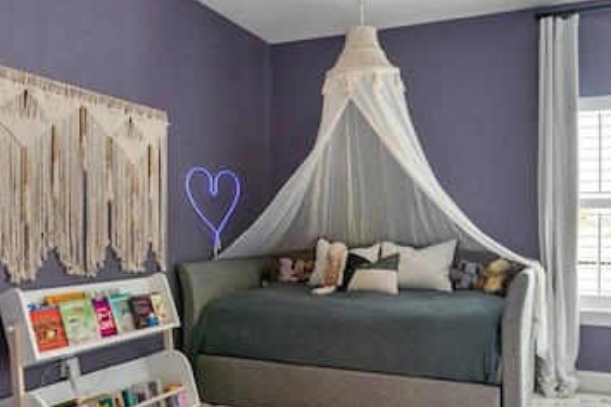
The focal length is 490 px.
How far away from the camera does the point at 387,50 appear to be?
13.2 feet

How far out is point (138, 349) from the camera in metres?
3.26

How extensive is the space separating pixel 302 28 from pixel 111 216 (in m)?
2.16

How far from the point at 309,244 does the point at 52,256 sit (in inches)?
67.7

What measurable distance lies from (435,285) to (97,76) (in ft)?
7.92

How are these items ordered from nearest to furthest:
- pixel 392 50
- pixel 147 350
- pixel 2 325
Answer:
pixel 2 325 < pixel 147 350 < pixel 392 50

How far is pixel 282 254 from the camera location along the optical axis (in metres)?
4.08

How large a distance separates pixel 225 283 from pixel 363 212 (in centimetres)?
109

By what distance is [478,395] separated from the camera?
7.93 ft

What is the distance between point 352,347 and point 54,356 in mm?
1441

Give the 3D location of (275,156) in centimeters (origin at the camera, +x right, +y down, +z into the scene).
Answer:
(-23, -42, 455)

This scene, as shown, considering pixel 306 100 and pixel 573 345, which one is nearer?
pixel 573 345

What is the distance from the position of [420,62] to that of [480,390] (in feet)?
8.41

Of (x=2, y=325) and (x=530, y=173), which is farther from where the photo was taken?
(x=530, y=173)

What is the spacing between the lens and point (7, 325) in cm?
248

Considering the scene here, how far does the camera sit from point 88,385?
2.91 meters

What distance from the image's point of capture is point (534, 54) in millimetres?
3413

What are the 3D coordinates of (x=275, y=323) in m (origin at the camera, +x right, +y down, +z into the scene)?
(-0.16, 0.73, 3.05)

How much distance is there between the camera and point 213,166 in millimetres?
3946

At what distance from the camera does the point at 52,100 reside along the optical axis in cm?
283

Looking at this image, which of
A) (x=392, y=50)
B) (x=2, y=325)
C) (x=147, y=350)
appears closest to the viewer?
(x=2, y=325)

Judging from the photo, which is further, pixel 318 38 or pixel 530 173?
pixel 318 38

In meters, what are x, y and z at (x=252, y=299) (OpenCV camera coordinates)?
(-0.31, 0.62, 3.25)
